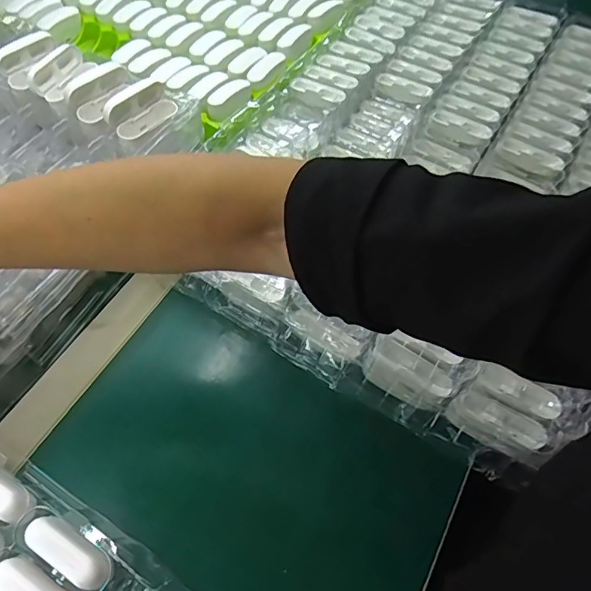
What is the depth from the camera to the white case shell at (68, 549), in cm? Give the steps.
Edge pixels: (31, 522), (106, 583)
Real size across the view ≈ 6.7 cm
Size in pixels = sqrt((106 - 31)^2 + (583 - 522)^2) = 97 px
Focal length ≈ 470 px
Distance from the camera = focal length * real size / size in pixels = 470 * 6.7 / 97 = 32.5 cm
